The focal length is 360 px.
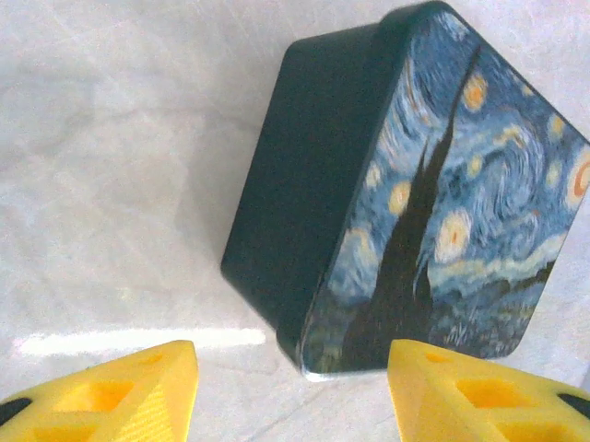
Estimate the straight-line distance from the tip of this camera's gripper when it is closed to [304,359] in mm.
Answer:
28

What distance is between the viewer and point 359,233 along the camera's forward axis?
0.115 m

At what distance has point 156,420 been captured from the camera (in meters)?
0.068

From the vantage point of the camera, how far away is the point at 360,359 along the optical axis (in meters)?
0.135

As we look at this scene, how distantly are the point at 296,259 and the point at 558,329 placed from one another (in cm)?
52.0

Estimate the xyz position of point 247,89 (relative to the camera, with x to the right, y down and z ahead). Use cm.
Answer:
(-1.9, -5.9, 16.0)

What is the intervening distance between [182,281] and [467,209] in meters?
0.129

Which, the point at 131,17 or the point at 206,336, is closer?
the point at 131,17

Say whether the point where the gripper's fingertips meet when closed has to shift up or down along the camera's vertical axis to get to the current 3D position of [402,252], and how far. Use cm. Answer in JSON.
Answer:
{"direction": "up", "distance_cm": 2.4}

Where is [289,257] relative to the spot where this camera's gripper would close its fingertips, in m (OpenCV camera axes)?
(-0.001, -0.023, 0.037)

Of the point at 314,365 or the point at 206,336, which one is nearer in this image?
the point at 314,365

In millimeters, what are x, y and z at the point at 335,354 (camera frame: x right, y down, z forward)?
(16, 46, 126)

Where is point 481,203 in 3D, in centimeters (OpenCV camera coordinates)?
(7.9, -0.8, 14.8)

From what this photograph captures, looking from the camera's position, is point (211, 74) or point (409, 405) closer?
point (409, 405)

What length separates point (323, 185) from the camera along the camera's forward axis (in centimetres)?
12.2

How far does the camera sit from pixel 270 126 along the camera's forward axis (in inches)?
6.38

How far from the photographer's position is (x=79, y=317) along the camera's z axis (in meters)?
0.149

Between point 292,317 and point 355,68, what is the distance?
0.085 metres

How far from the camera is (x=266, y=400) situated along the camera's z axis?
22.2cm

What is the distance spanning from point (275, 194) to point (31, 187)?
8.8 cm

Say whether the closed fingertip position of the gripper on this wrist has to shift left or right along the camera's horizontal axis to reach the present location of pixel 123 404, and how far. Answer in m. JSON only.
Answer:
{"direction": "left", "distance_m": 0.029}

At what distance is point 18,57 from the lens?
0.117 meters

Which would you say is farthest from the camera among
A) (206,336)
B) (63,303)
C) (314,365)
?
(206,336)

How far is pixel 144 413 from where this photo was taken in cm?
6.3

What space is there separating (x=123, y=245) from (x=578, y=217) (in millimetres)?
473

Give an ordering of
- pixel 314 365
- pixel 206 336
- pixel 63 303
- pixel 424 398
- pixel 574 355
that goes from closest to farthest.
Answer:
1. pixel 424 398
2. pixel 314 365
3. pixel 63 303
4. pixel 206 336
5. pixel 574 355

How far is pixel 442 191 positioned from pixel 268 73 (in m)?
0.092
